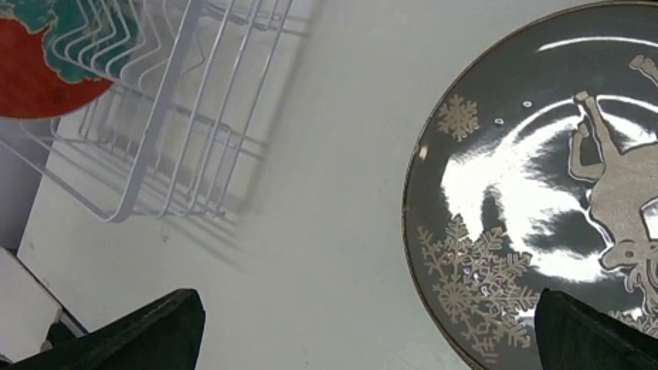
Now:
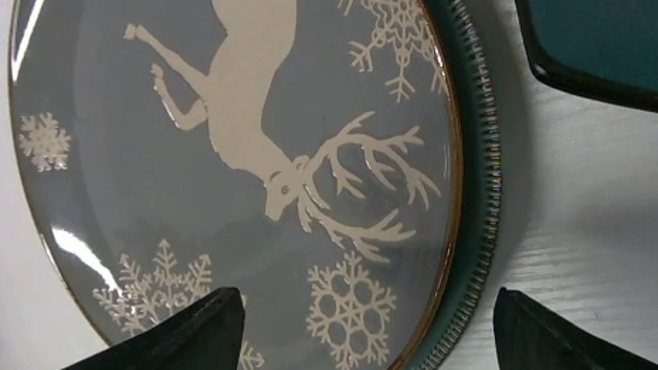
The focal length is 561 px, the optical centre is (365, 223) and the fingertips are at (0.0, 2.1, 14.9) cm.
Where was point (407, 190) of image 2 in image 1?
out of view
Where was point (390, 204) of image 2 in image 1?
out of view
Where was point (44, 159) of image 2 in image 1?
[448, 125]
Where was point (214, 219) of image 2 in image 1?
[554, 238]
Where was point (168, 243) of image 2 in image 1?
[502, 231]
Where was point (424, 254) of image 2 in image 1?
out of view
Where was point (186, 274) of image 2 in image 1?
[502, 258]
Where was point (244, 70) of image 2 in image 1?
[654, 169]
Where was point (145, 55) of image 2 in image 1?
[580, 116]
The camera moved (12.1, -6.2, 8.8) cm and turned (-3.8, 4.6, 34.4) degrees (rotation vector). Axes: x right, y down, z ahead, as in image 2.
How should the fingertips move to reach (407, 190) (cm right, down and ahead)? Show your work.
Match in image 1: out of view, so can't triangulate
Estimated depth: about 17.1 cm
Right of the camera = (x - centre x) * depth / focal length = (407 - 365) * 17.1 / 561 = 1.3 cm
Down from the camera = (y - centre y) * depth / focal length = (190 - 223) * 17.1 / 561 = -1.0 cm
From the fingertips = (right, down, depth) - fingertips = (1.3, -1.0, 17.1) - (0.0, 2.1, 14.9) = (1.3, -3.1, 2.2) cm
Is that point where the fingertips would close? no
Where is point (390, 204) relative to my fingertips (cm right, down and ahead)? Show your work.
Match in image 1: out of view, so can't triangulate
Estimated depth: about 17.6 cm
Right of the camera = (x - centre x) * depth / focal length = (390 - 365) * 17.6 / 561 = 0.8 cm
Down from the camera = (y - centre y) * depth / focal length = (204 - 223) * 17.6 / 561 = -0.6 cm
From the fingertips = (right, down, depth) - fingertips = (0.8, -0.6, 17.6) - (0.0, 2.1, 14.9) = (0.8, -2.7, 2.7) cm
Is that point where the fingertips would close? no
